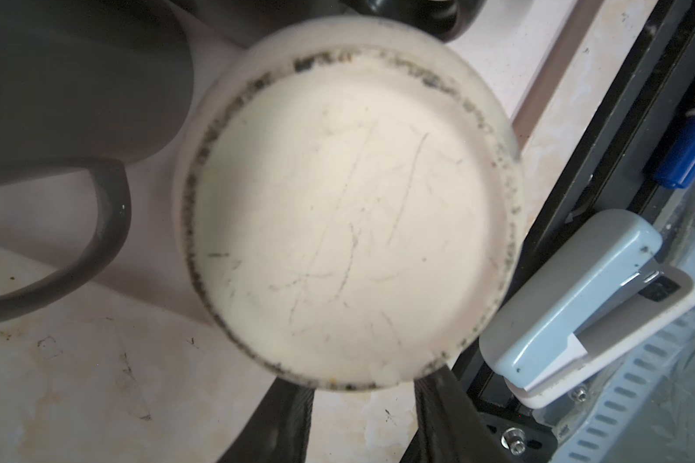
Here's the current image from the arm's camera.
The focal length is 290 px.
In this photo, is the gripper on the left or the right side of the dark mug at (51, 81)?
Right.
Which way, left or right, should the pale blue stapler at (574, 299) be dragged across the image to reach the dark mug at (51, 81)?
Left.
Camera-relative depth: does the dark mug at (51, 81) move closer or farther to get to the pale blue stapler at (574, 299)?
Farther.
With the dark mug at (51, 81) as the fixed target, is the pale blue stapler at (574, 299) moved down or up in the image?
Up.
